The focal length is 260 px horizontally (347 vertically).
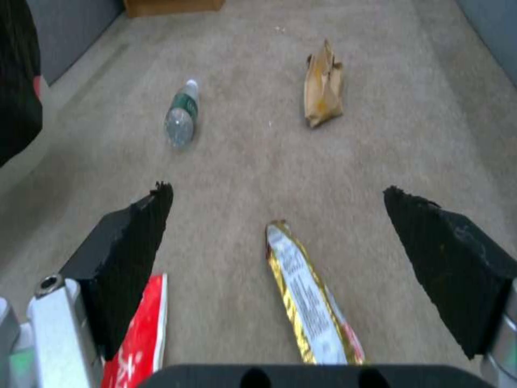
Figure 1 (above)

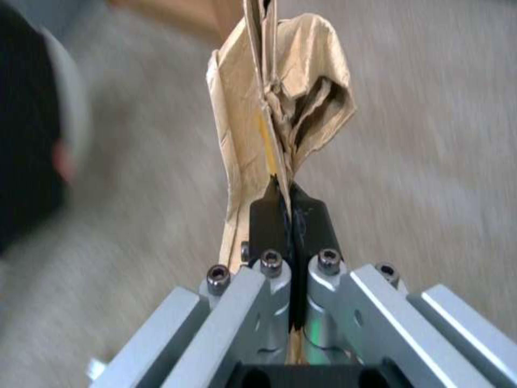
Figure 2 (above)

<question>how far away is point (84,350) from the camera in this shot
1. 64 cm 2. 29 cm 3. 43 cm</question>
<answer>3</answer>
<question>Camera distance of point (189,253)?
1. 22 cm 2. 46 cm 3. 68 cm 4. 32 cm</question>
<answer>2</answer>
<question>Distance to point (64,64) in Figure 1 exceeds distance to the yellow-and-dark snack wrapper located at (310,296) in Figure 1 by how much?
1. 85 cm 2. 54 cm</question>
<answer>2</answer>
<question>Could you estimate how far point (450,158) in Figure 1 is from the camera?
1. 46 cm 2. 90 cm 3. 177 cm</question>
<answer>1</answer>
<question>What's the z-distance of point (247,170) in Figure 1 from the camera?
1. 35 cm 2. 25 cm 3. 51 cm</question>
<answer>3</answer>
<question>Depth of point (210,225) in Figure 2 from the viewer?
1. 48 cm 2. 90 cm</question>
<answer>1</answer>
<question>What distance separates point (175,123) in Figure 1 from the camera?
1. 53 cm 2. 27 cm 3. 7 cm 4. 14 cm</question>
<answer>1</answer>
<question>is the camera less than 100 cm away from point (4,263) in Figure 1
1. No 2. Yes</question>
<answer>2</answer>
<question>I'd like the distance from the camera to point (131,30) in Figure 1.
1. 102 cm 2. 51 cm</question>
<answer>1</answer>
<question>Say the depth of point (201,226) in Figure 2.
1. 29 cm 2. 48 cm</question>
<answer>2</answer>
